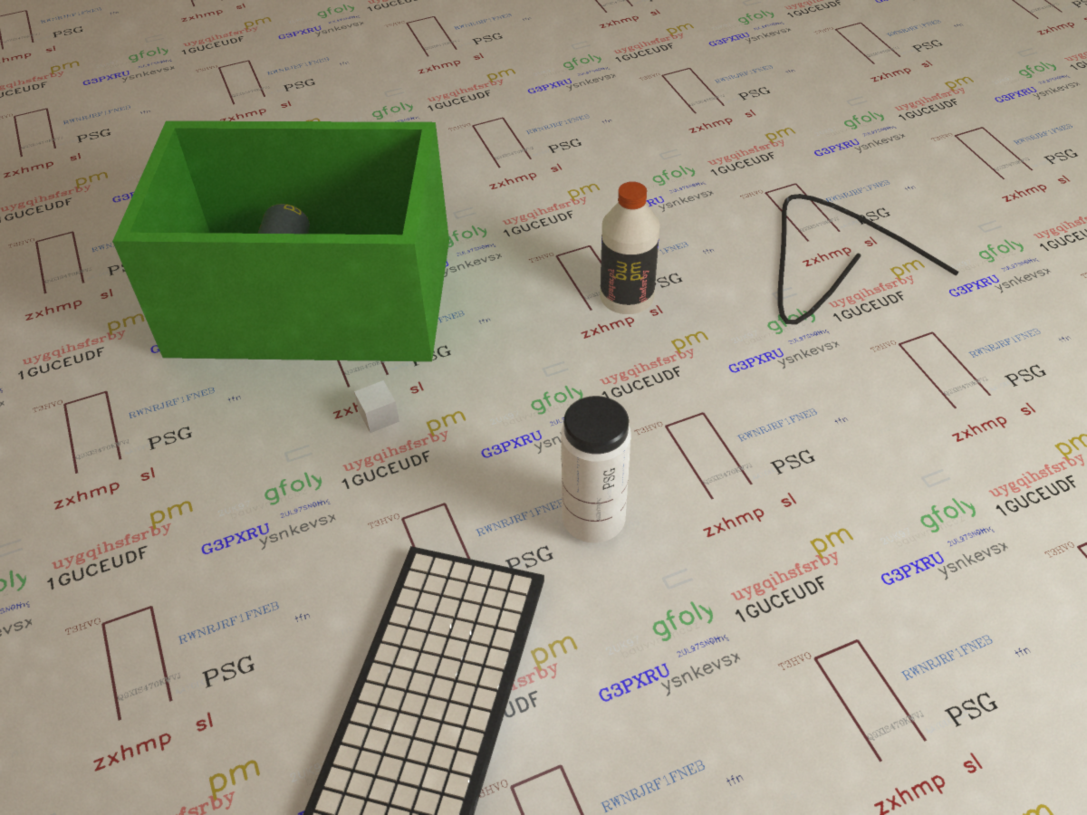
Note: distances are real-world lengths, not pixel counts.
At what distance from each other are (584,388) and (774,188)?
1.355 ft

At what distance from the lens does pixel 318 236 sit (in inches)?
41.74

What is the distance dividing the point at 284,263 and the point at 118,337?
10.60 inches

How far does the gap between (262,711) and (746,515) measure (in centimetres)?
47.9

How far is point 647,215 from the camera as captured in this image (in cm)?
113.8

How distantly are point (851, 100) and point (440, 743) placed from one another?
1.047 m

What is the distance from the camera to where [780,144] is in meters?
1.417

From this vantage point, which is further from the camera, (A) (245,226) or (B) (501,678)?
(A) (245,226)

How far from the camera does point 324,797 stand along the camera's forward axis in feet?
2.810

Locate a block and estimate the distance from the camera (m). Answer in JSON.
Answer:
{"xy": [377, 407], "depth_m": 1.097}

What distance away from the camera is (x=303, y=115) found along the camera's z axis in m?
1.482

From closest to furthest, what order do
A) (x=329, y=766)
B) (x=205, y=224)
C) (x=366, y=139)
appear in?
(x=329, y=766) < (x=366, y=139) < (x=205, y=224)

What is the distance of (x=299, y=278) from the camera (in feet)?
3.581

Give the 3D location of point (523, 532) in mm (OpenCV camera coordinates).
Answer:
(-20, 120, 1035)

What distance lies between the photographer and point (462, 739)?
88.5 cm

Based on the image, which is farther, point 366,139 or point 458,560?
point 366,139

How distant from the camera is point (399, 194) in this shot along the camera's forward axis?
124.0cm

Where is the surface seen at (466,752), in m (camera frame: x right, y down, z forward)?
(-0.063, 0.283, 0.881)
